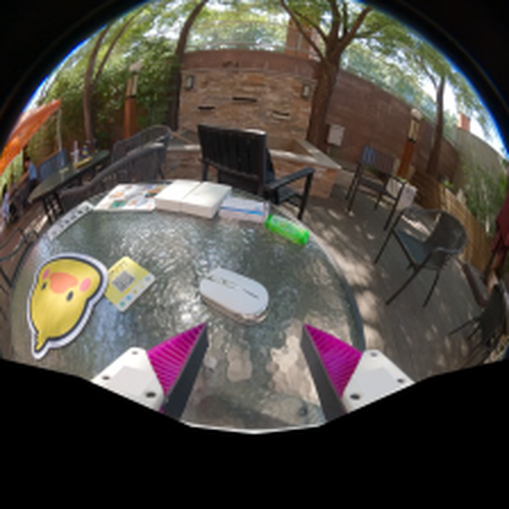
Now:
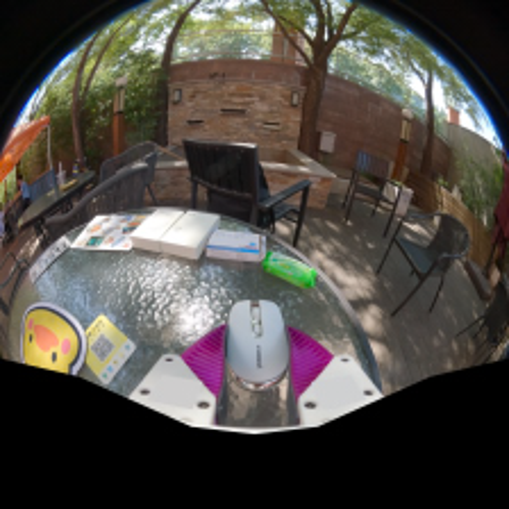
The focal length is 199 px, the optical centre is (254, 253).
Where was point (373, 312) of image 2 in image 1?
[368, 298]
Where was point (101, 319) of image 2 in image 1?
[124, 260]
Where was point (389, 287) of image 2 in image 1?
[386, 278]
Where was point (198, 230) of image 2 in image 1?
[213, 196]
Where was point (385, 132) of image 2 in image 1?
[393, 130]
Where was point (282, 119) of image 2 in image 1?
[292, 110]
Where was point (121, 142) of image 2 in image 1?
[132, 124]
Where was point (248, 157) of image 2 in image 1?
[258, 143]
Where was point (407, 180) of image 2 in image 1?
[413, 179]
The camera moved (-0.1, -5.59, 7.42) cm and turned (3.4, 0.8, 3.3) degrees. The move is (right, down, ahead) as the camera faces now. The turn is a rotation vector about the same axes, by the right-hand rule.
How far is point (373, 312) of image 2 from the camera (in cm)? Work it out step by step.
Match in image 1: (368, 298)
Lens distortion: too large to triangulate
Estimated depth ≈ 116.2 cm
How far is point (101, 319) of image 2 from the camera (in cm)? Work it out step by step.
Match in image 1: (124, 260)
Lens distortion: too large to triangulate
Estimated depth ≈ 21.6 cm
